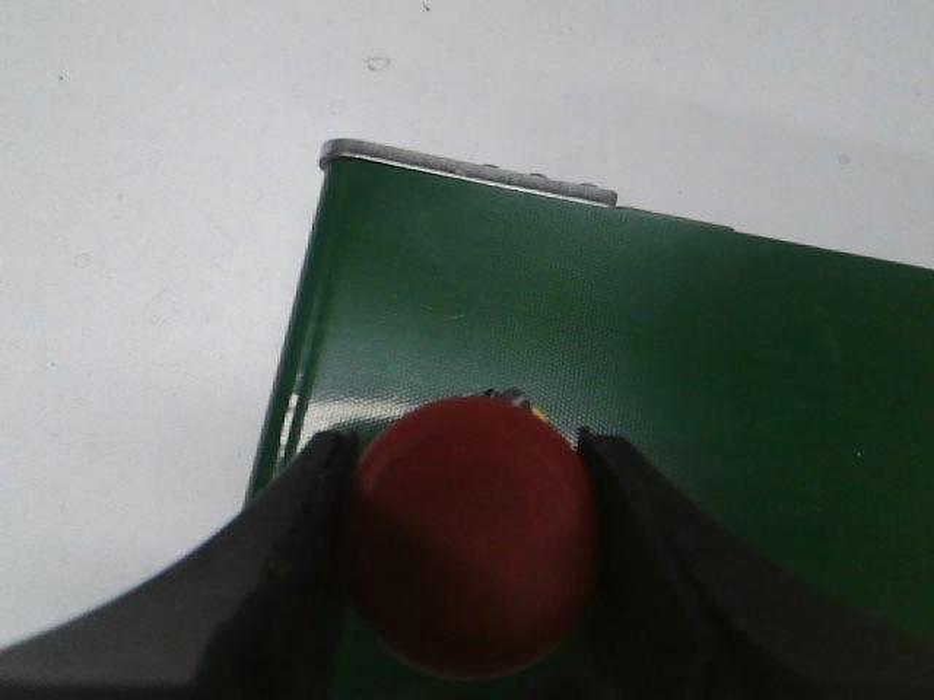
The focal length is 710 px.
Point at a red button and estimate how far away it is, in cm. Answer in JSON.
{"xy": [476, 541], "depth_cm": 10.4}
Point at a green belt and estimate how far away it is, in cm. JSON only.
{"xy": [701, 379], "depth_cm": 18.6}
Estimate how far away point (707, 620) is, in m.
0.074
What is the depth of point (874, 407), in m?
0.187
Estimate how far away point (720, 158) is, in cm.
27.4
